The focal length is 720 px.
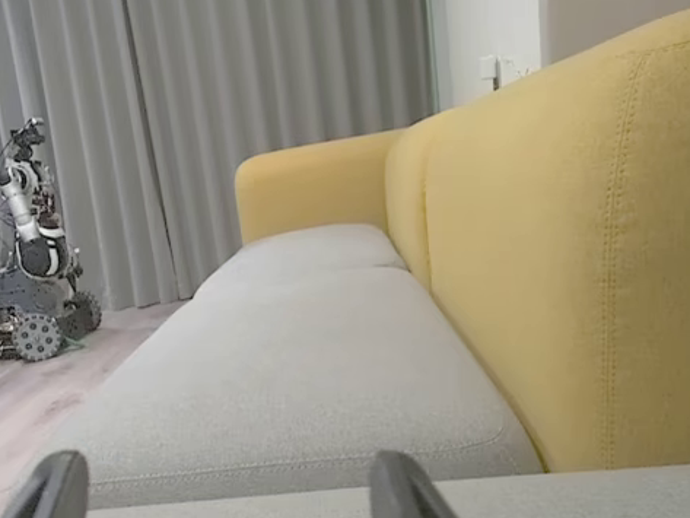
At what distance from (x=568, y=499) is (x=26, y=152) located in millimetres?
2938

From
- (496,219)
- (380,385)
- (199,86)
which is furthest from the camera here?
(199,86)

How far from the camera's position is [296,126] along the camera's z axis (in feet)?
12.401

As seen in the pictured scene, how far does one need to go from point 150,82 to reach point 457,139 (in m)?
2.798

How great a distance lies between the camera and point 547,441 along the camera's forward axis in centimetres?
73.3

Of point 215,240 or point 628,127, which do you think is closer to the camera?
point 628,127

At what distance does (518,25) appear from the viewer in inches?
82.81

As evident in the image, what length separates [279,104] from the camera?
3770mm

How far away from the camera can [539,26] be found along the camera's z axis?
1910 mm

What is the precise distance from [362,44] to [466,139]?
2680 mm

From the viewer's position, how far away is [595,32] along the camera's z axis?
157.0 centimetres

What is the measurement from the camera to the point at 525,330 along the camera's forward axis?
0.793 m

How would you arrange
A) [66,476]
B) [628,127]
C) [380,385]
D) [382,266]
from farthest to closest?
[382,266], [380,385], [628,127], [66,476]

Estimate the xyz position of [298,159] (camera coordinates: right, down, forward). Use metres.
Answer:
(-0.189, -0.380, 2.987)

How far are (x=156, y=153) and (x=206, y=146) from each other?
26.1cm

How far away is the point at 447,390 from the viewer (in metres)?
0.800

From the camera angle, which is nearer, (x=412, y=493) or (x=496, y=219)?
(x=412, y=493)

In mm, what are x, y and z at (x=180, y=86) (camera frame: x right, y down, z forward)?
(-826, -849, 3757)

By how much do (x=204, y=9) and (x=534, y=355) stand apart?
10.940 ft

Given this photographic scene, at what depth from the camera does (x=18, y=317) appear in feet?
9.566

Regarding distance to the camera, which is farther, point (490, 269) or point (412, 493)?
point (490, 269)

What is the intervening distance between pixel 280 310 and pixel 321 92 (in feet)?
8.611

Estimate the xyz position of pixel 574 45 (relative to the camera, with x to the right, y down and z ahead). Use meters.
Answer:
(0.466, -0.429, 1.718)
